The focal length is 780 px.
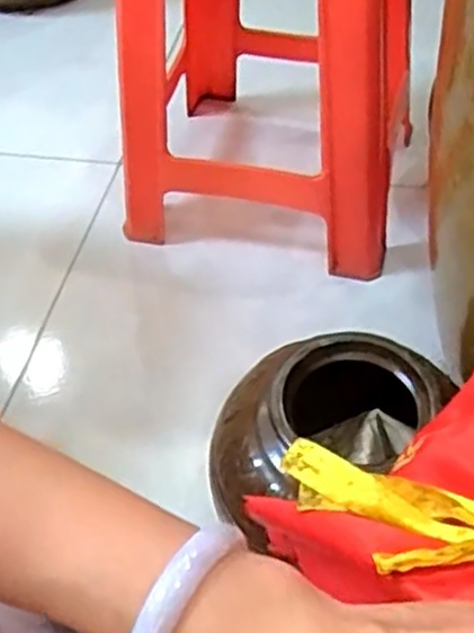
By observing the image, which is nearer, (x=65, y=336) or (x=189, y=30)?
(x=65, y=336)

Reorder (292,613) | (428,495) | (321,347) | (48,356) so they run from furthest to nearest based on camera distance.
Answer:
(48,356) → (321,347) → (428,495) → (292,613)

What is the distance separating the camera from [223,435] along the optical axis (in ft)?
2.075

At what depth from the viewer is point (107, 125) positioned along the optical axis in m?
1.184

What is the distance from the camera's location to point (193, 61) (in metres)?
1.147

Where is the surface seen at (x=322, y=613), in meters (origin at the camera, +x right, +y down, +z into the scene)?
(0.028, 0.095, 0.260)

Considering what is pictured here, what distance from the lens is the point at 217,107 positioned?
4.001 feet

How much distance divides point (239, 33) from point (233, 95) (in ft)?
0.356

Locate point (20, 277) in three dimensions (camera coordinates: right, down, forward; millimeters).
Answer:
(-292, -54, 1061)

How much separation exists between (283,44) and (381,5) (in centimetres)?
38.6

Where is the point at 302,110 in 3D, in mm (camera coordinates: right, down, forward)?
(102, -322, 1197)

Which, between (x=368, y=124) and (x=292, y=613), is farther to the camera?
(x=368, y=124)

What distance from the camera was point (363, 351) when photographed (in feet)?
2.067

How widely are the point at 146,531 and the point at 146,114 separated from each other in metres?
0.716

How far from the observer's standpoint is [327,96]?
32.68 inches

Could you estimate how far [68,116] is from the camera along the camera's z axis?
1228 mm

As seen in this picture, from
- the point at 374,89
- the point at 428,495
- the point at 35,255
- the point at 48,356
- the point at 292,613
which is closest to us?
the point at 292,613

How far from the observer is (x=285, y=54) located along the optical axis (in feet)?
3.815

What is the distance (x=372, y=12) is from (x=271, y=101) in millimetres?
442

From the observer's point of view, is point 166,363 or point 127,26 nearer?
point 127,26

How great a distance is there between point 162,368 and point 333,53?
0.420 meters

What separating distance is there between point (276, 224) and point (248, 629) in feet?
2.729

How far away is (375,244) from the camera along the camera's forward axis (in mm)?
980
